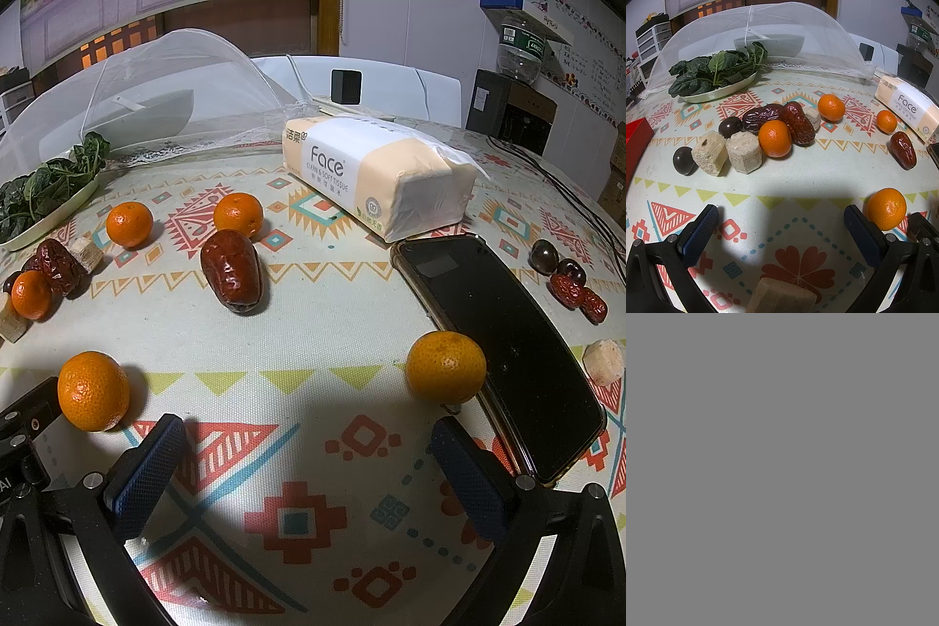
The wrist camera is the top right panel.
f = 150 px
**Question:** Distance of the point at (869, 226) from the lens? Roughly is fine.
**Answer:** approx. 0.07 m

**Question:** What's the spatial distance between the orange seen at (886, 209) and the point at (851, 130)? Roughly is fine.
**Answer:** approx. 0.12 m

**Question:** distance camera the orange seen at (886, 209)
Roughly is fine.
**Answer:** approx. 0.08 m

